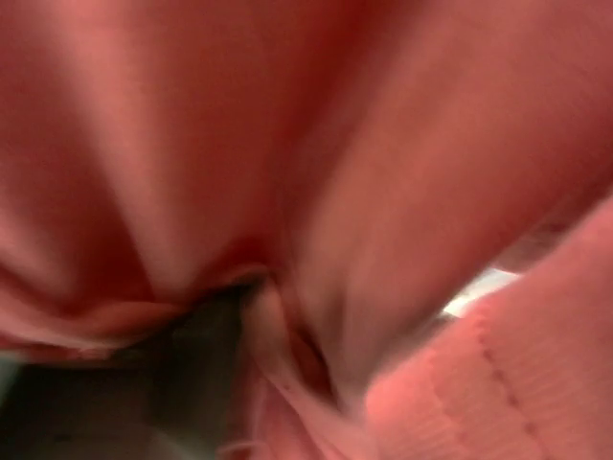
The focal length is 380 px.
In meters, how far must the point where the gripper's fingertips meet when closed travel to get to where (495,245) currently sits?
0.097

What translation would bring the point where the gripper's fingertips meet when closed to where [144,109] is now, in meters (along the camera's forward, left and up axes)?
(-0.091, 0.024, 0.039)

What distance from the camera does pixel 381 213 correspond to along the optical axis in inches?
2.51

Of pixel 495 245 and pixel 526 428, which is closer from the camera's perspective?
pixel 526 428

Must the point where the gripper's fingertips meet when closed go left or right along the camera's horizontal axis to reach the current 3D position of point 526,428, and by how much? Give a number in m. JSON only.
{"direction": "right", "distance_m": 0.022}

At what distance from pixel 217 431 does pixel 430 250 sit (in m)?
0.055

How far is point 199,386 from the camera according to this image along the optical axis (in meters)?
0.063

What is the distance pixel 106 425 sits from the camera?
0.139 ft

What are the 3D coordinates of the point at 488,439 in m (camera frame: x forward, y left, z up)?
(0.043, -0.021, -0.024)

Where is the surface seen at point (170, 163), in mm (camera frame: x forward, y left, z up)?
(63, 24, 12)

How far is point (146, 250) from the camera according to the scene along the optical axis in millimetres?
72

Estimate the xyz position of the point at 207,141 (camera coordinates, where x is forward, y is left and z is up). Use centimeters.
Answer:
(6.4, 1.8, 1.6)

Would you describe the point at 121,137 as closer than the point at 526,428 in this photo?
No

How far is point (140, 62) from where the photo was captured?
55 mm

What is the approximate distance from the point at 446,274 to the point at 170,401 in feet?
0.151

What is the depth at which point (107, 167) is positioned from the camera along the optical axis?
6.2 cm

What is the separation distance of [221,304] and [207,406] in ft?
0.075

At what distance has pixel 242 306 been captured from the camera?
8.4cm

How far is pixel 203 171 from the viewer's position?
6.6 cm

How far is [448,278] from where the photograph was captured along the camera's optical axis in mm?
61

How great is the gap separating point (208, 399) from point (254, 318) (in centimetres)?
2.0

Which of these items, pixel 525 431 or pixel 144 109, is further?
pixel 144 109
